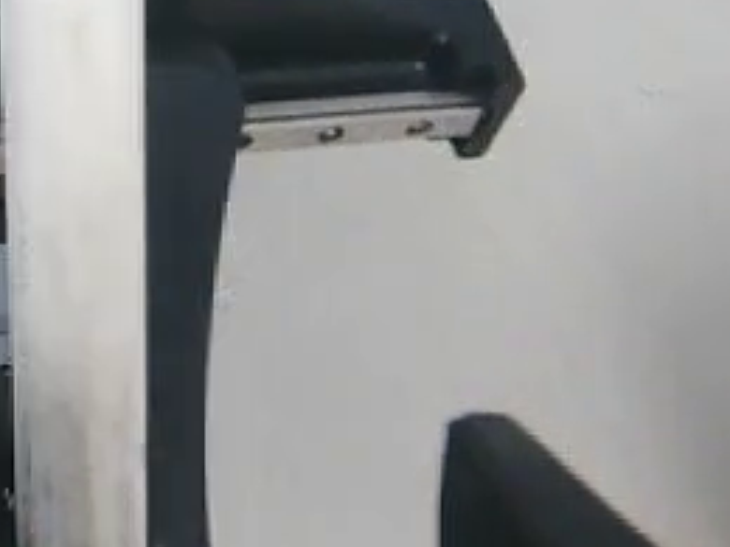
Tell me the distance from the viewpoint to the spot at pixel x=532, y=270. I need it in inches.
20.7 in
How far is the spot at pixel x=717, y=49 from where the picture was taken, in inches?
23.4 in
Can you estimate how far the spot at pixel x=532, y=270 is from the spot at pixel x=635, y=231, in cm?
4.0 cm
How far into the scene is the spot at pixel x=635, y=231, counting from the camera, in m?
0.525 m
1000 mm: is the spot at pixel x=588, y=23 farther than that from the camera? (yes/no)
No
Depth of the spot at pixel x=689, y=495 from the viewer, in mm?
435 mm
